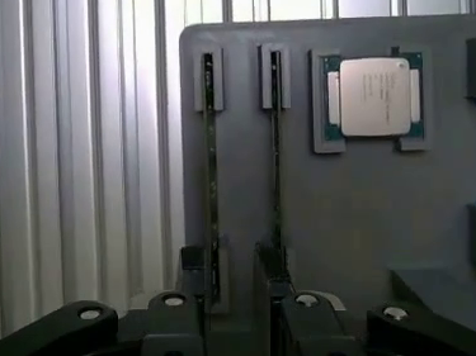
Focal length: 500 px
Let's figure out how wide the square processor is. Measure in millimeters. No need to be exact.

Roughly 37 mm.

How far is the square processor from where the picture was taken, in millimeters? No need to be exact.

Roughly 268 mm.

